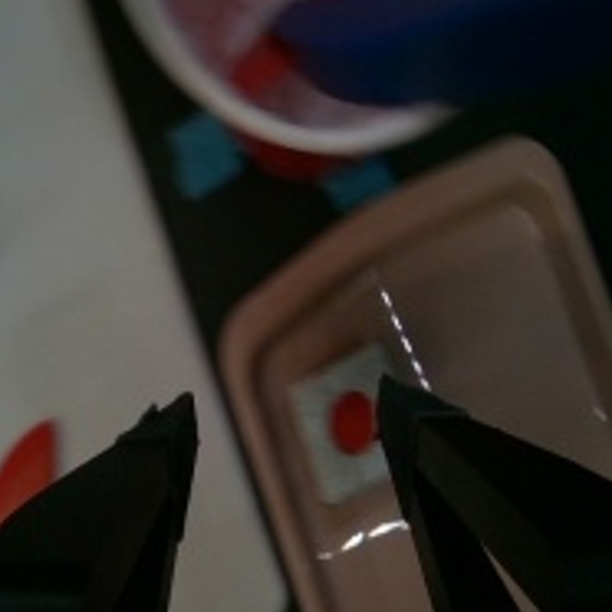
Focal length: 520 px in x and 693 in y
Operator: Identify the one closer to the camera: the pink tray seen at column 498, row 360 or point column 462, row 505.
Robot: Point column 462, row 505.
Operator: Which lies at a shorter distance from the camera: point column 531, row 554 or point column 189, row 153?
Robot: Point column 531, row 554.
